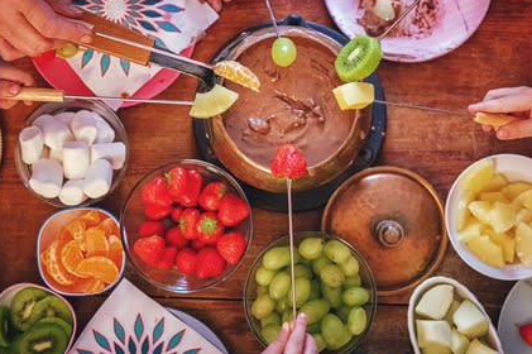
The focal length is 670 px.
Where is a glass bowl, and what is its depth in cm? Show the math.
Location: (139, 218)
Edges: (153, 283), (209, 163)
Span in pixels = √((209 - 153)² + (283 - 163)²) = 132 px
True span ≈ 14.3 cm
Depth = focal length · true span / span in pixels = 670 · 14.3 / 132 = 72.6 cm
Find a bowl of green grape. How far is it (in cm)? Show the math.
Location: (314, 292)
Edges: (249, 274), (375, 310)
Span in pixels = √((375 - 249)² + (310 - 274)²) = 131 px
True span ≈ 13.9 cm
Depth = focal length · true span / span in pixels = 670 · 13.9 / 131 = 71.1 cm
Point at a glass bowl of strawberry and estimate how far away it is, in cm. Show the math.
Location: (186, 225)
Edges: (144, 278), (228, 173)
Span in pixels = √((228 - 144)² + (278 - 173)²) = 134 px
True span ≈ 14.3 cm
Depth = focal length · true span / span in pixels = 670 · 14.3 / 134 = 71.5 cm
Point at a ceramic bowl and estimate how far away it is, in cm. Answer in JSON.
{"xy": [487, 340], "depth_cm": 71.0}
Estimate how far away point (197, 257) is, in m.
0.718
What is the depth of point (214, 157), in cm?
75.2
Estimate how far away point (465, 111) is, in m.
0.779
